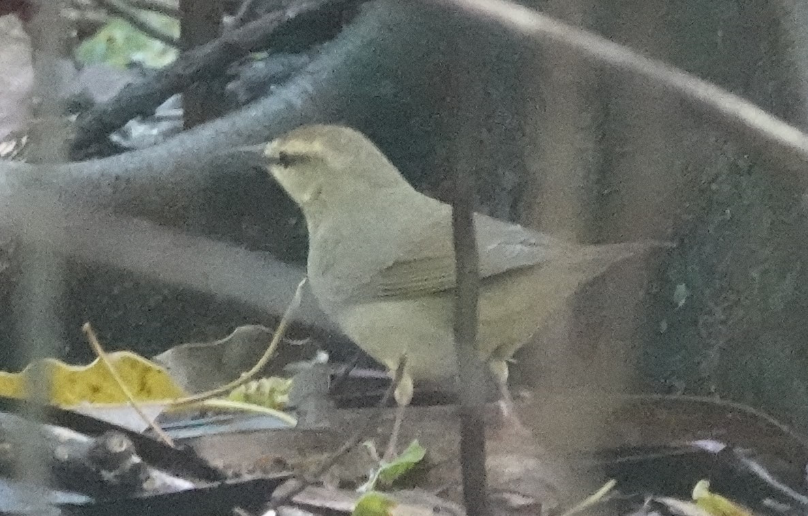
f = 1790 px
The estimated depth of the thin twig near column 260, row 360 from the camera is 55 centimetres.
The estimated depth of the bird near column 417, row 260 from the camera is 53 centimetres.
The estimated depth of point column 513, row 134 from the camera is 54 centimetres.
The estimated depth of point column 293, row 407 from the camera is 55 centimetres.
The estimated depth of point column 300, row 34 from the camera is 55 centimetres.
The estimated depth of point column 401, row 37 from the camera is 55 centimetres.
